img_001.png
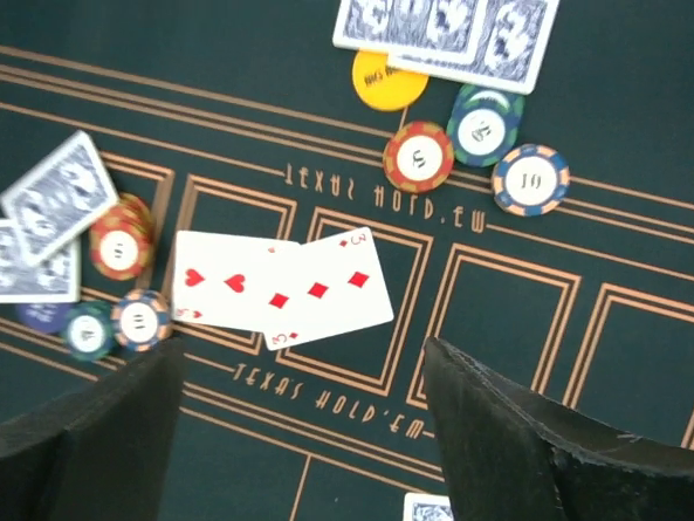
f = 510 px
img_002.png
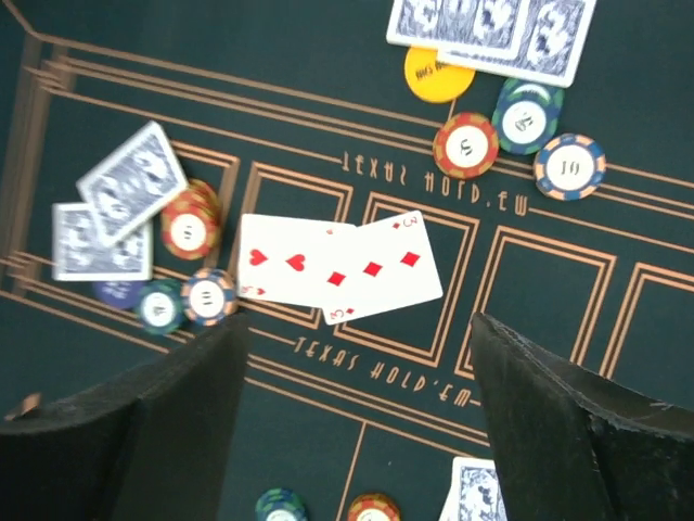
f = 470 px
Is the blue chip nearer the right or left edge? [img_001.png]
left
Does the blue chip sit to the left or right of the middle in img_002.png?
left
